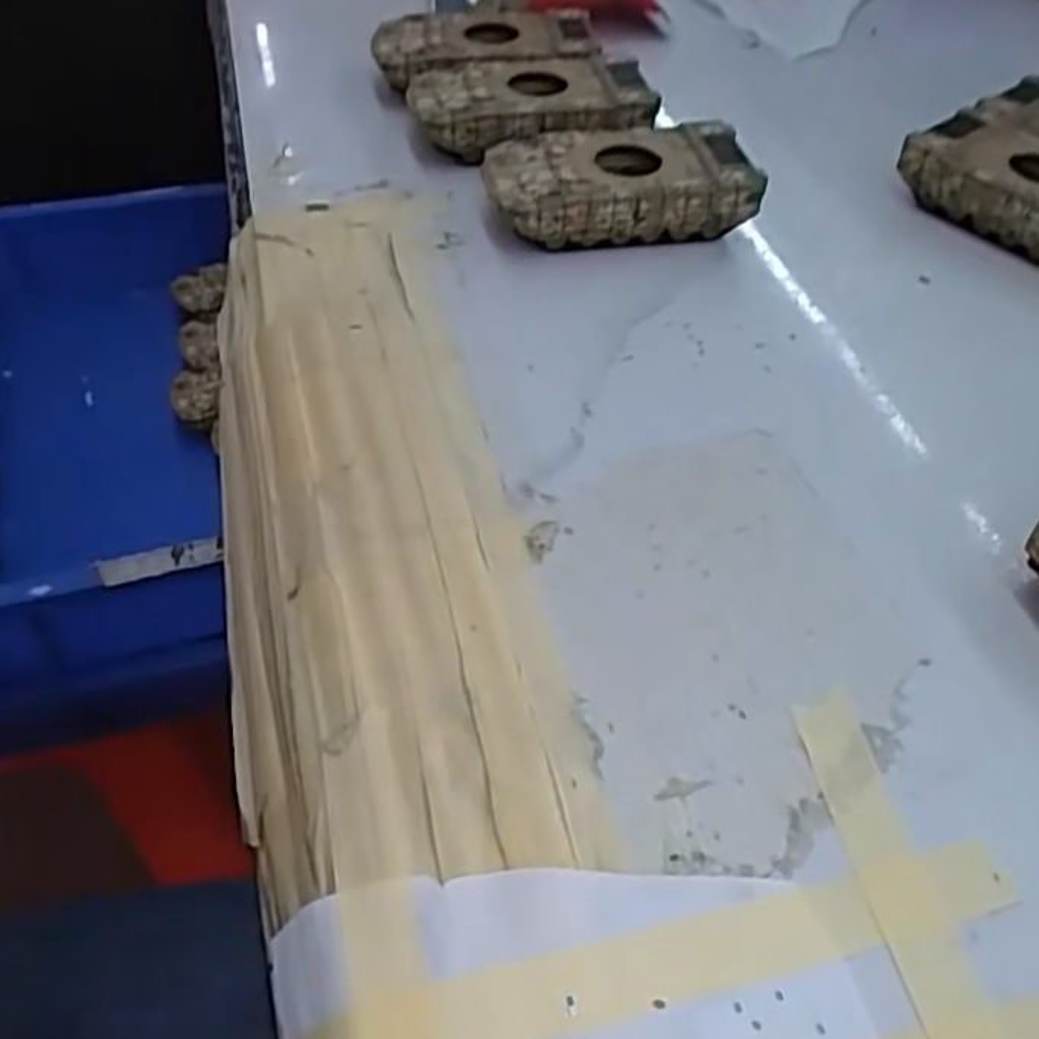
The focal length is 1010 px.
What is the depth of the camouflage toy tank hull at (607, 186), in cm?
37.4
